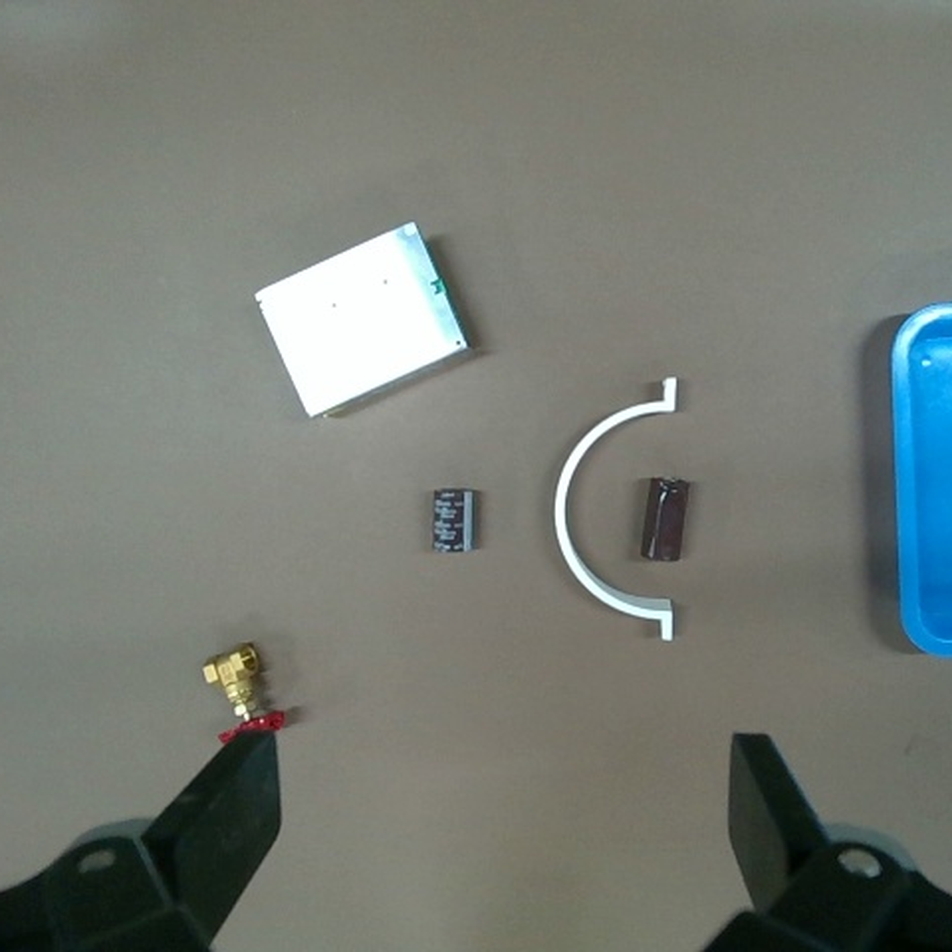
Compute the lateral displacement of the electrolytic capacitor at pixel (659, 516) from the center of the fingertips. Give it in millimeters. Right: 91mm
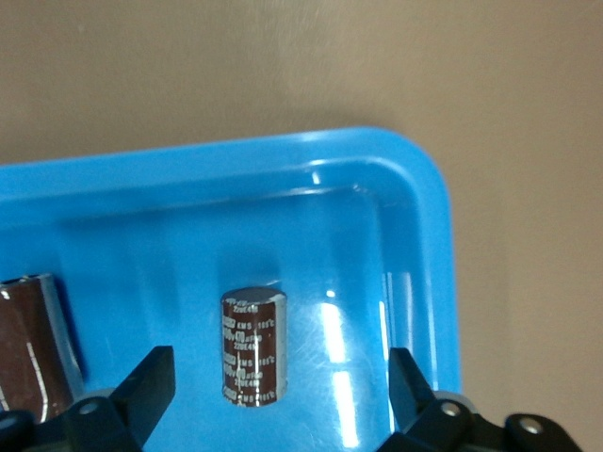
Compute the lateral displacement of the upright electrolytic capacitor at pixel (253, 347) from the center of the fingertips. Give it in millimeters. Left: 11mm
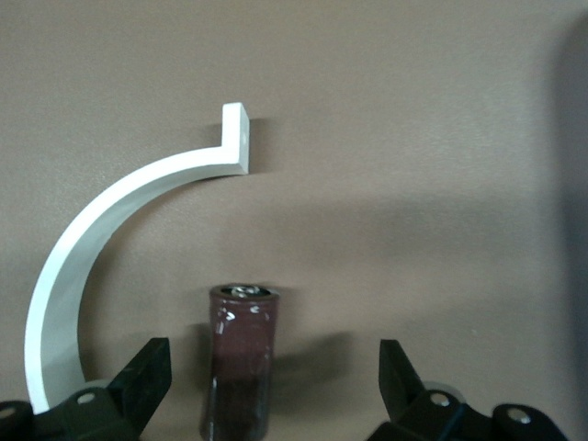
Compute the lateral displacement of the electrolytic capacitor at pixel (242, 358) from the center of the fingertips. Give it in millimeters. Left: 12mm
